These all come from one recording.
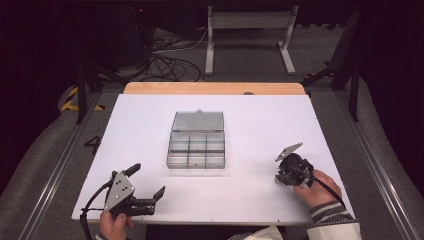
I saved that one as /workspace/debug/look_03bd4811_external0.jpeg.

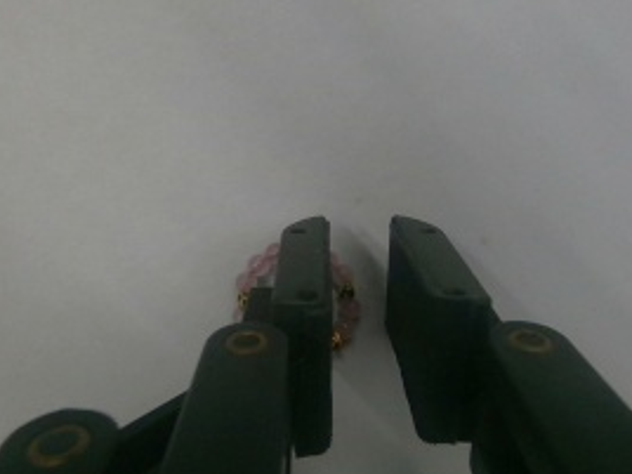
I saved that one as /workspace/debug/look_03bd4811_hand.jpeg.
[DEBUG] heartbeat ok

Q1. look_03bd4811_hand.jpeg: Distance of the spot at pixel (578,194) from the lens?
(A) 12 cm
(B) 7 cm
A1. (A) 12 cm

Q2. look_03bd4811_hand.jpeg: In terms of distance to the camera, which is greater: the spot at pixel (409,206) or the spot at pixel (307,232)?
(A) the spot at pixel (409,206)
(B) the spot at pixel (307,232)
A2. (A) the spot at pixel (409,206)

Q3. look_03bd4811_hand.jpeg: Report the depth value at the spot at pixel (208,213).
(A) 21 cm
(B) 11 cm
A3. (B) 11 cm

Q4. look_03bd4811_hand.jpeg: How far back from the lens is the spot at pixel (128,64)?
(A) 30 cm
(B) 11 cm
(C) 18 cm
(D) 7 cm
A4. (B) 11 cm

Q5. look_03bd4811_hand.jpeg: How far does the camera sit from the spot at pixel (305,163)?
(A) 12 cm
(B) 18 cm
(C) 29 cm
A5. (A) 12 cm

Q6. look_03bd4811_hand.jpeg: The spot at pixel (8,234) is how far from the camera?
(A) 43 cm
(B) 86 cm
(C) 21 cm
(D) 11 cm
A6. (D) 11 cm

